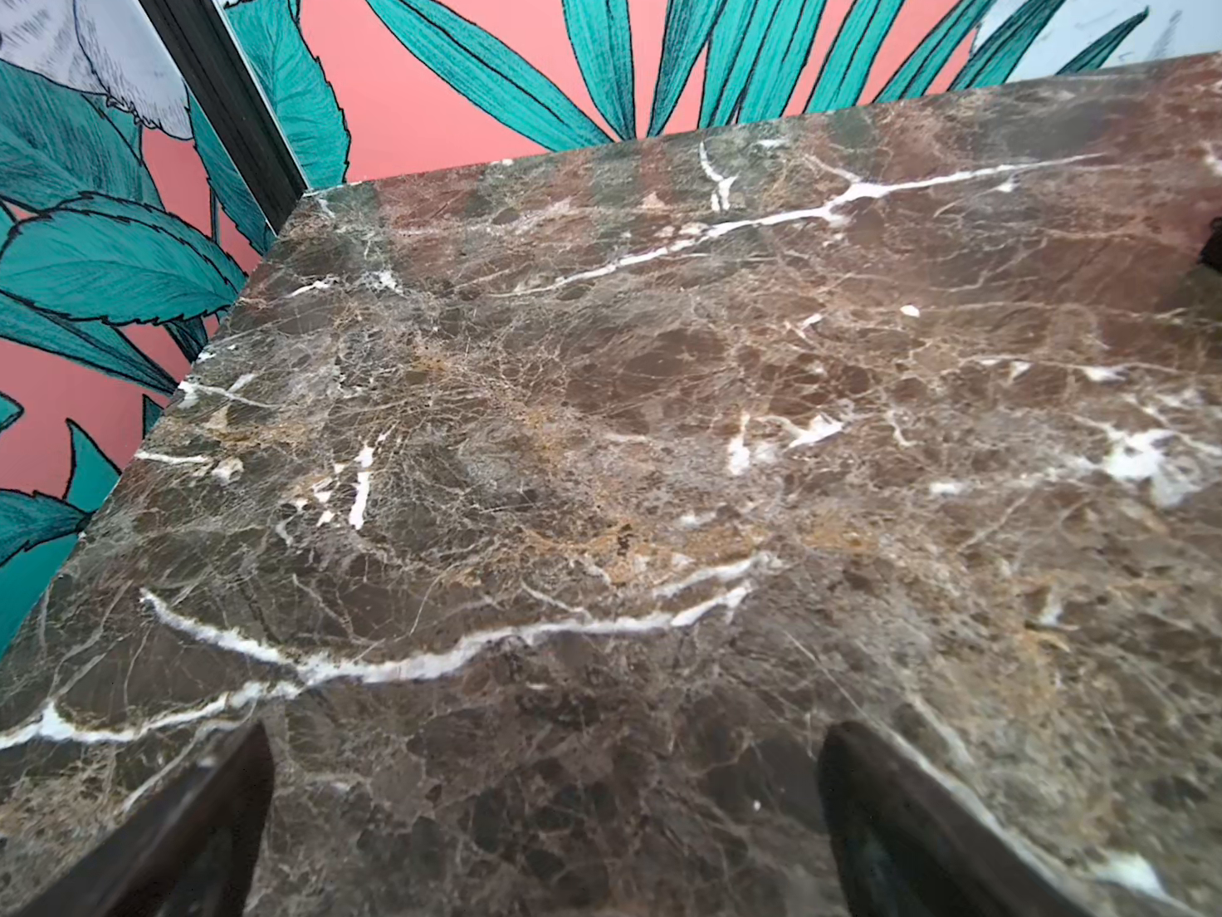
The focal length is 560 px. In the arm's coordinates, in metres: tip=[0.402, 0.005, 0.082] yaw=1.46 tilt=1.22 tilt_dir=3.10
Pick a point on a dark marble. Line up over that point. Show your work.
Dark marble: pixel (654, 455)
Where the gripper would land: (594, 829)
Error right in the picture ≈ 0.032 m
Error up in the picture ≈ 0.111 m
Picture right, in the arm's axes = (cos(yaw), sin(yaw)) = (cos(1.46), sin(1.46)) = (0.111, 0.994)
Picture up, in the arm's axes = (-sin(yaw), cos(yaw)) = (-0.994, 0.111)
Move = error right * picture right + error up * picture up = 0.032 * (0.111, 0.994) + 0.111 * (-0.994, 0.111) = (-0.107, 0.044) m
Target = tip + move = (0.402, 0.005) + (-0.107, 0.044) = (0.295, 0.049) m
Length of the move = sqrt((-0.107)^2 + 0.044^2) = 0.116 m
Lined up to begin with (within 0.02 m)? 0.116 >= 0.02, so no
